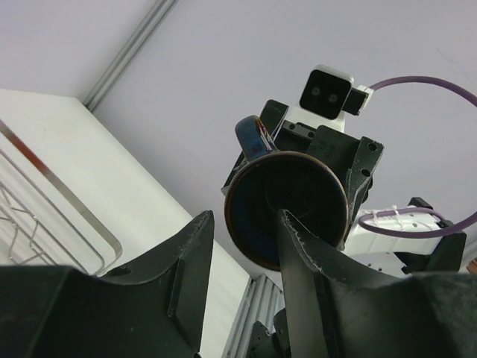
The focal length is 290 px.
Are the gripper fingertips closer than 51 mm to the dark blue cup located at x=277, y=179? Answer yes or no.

Yes

